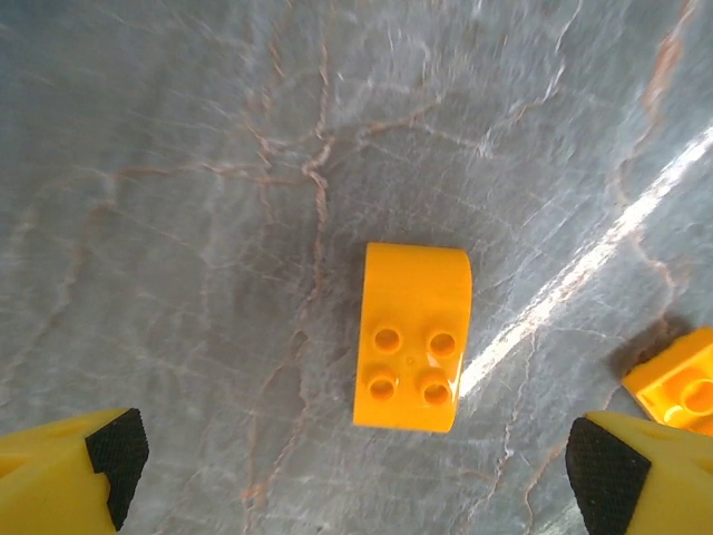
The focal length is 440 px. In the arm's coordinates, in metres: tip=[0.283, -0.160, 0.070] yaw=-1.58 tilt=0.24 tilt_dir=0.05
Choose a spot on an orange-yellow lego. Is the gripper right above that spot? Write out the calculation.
Orange-yellow lego: pixel (410, 337)
Where the gripper would land: (359, 356)
Offset right in the image ~ 0.015 m
Offset up in the image ~ 0.006 m
Image right, in the arm's axes = (cos(yaw), sin(yaw)) = (cos(-1.58), sin(-1.58)) = (-0.009, -1.000)
Image up, in the arm's axes = (-sin(yaw), cos(yaw)) = (1.000, -0.009)
Move = offset right * image right + offset up * image up = 0.015 * (-0.009, -1.000) + 0.006 * (1.000, -0.009) = (0.006, -0.015) m
Goal = tip + move = (0.283, -0.160) + (0.006, -0.015) = (0.289, -0.175) m
Length of the move = sqrt(0.006**2 + (-0.015)**2) = 0.016 m
Lined up (within 0.02 m)? 0.016 < 0.02, so yes
